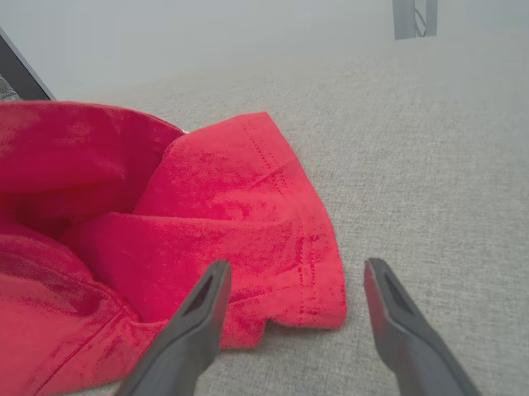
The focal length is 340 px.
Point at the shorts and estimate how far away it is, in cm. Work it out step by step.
Position in the image: (131, 241)
Endpoints: (104, 105), (104, 383)
Apparent span = 383 - 105 = 278 px
Physical span ≈ 11.7 cm
Distance from the camera = focal length · physical span / apparent span = 340 · 11.7 / 278 = 14.3 cm
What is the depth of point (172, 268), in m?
0.146
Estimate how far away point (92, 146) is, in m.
0.148
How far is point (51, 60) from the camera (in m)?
0.831
